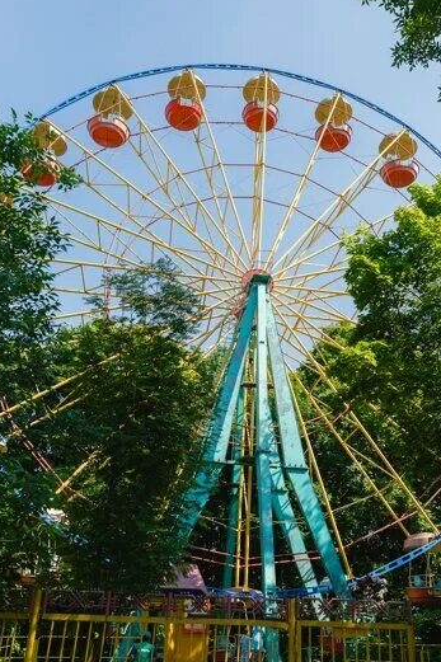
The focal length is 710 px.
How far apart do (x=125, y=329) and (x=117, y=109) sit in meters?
9.69

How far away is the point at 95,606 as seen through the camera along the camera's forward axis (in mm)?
7916

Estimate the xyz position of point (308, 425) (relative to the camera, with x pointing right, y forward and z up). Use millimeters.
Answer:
(2869, 23018, -3073)

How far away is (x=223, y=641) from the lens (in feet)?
30.0

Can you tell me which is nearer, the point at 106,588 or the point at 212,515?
the point at 106,588

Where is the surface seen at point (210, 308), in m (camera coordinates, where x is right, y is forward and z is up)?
(-0.22, 16.20, 0.52)

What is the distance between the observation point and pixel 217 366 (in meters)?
17.2

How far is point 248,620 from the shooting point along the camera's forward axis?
7.89m

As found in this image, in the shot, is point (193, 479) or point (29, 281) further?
point (193, 479)

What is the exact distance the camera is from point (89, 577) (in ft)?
30.0

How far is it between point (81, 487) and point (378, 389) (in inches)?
254

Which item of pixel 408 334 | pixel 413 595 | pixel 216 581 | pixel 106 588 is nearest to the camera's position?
pixel 106 588

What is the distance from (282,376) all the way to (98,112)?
836 centimetres

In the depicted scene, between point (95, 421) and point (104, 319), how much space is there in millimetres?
2303

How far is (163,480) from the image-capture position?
31.9 feet

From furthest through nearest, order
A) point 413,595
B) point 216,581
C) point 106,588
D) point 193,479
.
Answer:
point 216,581 → point 413,595 → point 193,479 → point 106,588

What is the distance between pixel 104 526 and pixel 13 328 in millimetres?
3242

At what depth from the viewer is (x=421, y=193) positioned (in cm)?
1519

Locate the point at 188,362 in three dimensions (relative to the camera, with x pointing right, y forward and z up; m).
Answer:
(-0.52, 11.73, -0.52)

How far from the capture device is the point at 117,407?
9835 millimetres

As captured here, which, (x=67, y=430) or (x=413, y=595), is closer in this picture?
(x=67, y=430)

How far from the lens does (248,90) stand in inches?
754

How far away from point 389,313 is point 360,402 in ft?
6.84
